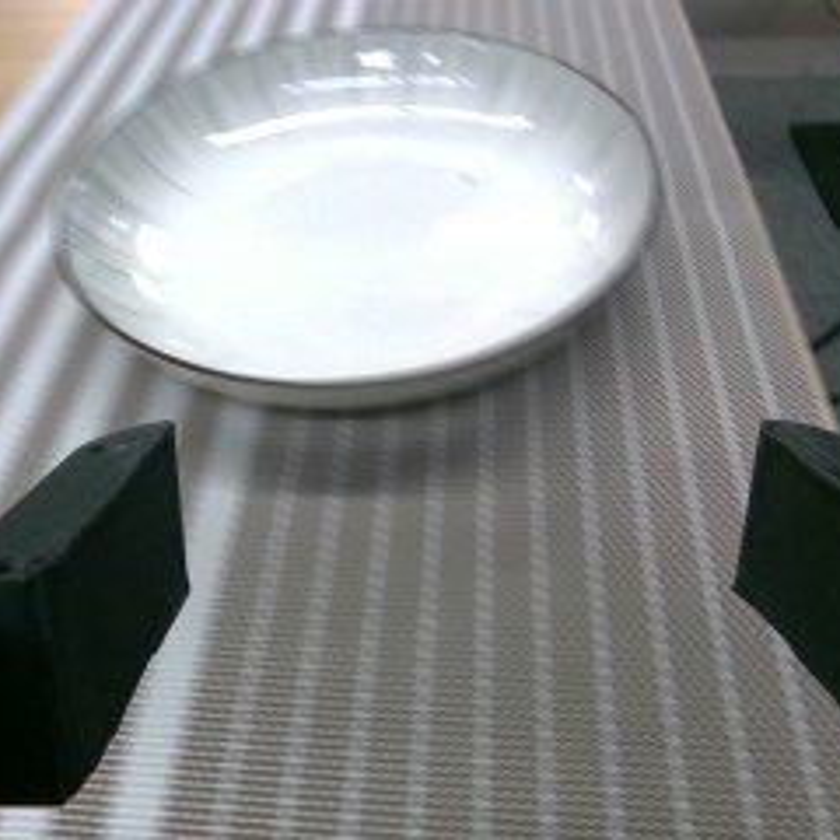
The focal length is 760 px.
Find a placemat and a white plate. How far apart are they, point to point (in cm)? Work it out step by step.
Placemat: at (467, 656), depth: about 16.7 cm
White plate: at (355, 218), depth: about 26.1 cm
Difference in the image plane: about 12.5 cm
Depth difference = 26.1 - 16.7 = 9.4 cm
Straight-line distance = sqrt(difference in the image plane^2 + depth difference^2) = sqrt(12.5^2 + 9.4^2) = 15.6 cm
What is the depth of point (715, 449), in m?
0.197
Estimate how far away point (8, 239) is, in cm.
27.5
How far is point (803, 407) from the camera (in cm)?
20.4
